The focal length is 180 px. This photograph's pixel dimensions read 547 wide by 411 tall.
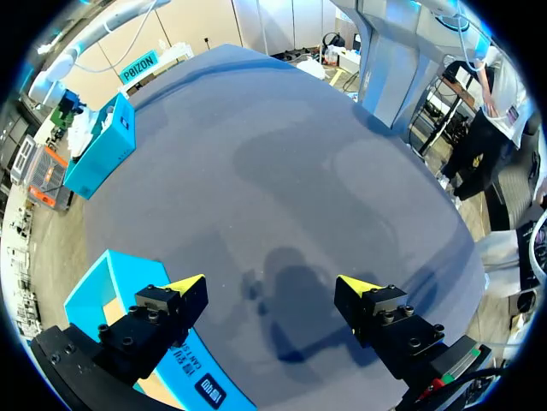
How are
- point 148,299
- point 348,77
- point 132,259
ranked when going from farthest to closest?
1. point 348,77
2. point 132,259
3. point 148,299

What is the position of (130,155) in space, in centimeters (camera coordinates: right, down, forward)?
(-47.4, -18.1, 44.7)

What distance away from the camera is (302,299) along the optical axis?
26.9cm

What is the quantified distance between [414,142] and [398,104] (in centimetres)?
99.4

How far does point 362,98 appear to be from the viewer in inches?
25.86

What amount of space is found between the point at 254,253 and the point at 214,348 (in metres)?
0.202

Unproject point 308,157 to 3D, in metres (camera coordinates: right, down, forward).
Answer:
(0.076, -0.110, 0.363)

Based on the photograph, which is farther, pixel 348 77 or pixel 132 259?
pixel 348 77

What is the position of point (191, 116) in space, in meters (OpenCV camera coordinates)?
(-0.249, -0.285, 0.464)

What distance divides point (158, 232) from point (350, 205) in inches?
15.71

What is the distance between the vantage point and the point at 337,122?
0.395m

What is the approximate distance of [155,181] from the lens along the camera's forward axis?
386mm

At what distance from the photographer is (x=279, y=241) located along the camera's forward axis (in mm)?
307

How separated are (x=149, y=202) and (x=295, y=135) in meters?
0.381

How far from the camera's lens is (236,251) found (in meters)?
0.308

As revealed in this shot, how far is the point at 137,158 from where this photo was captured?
1.419 ft

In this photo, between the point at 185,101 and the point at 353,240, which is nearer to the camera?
the point at 353,240

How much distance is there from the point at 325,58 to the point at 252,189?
8.352 ft

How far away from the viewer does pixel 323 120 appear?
1.311ft

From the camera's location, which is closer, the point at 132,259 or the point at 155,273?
the point at 132,259

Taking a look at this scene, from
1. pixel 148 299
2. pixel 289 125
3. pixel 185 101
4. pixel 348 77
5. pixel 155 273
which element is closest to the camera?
pixel 148 299

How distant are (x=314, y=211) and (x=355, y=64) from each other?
7.809 ft

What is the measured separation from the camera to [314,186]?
33.8 cm
